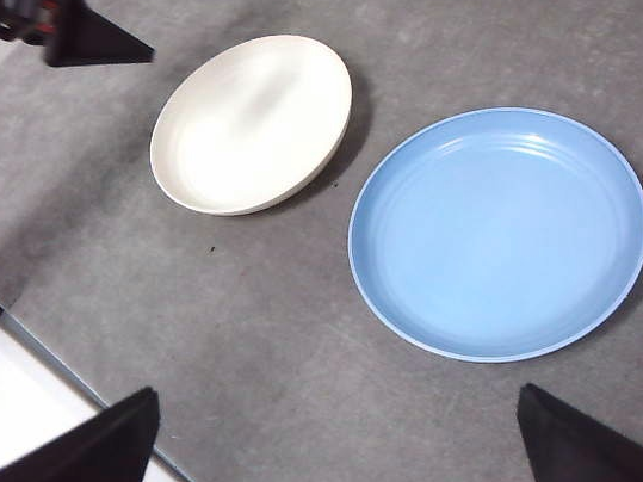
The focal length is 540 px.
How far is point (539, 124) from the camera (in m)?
0.402
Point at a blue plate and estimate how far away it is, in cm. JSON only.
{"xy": [498, 239], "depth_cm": 39.0}
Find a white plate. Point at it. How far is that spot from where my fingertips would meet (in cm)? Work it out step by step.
Where the fingertips would meet: pixel (343, 403), depth: about 12.3 cm
White plate: pixel (251, 127), depth: about 51.7 cm
Forward = object depth - fingertip depth = 51.7 - 12.3 = 39.4 cm
Right of the fingertips: about -8.5 cm
Down from the fingertips: about -17.1 cm
Total distance = sqrt(forward^2 + right^2 + down^2) = sqrt(39.4^2 + (-8.5)^2 + (-17.1)^2) = 43.8 cm
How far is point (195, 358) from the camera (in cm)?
43.0
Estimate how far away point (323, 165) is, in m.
0.452
